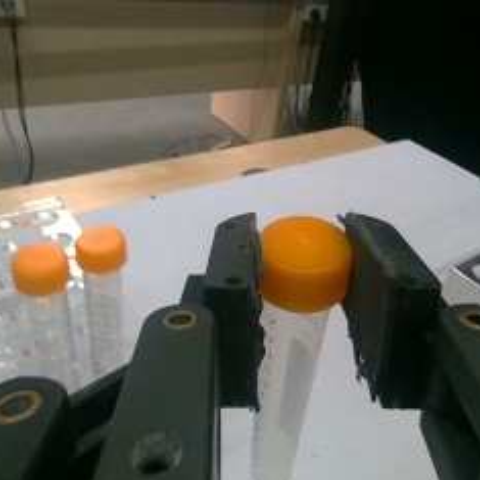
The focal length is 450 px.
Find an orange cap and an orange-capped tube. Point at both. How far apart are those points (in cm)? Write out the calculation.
Orange cap: pixel (101, 244), depth ≈ 18.3 cm
Orange-capped tube: pixel (39, 260), depth ≈ 17.1 cm
Gap in the image plane ≈ 2.0 cm
Depth gap = 18.3 − 17.1 = 1.2 cm
Distance = √(gap in the image plane² + depth gap²) = √(2.0² + 1.2²) = 2.3 cm
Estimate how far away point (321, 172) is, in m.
0.524
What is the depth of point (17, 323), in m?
0.209
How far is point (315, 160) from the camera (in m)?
0.592
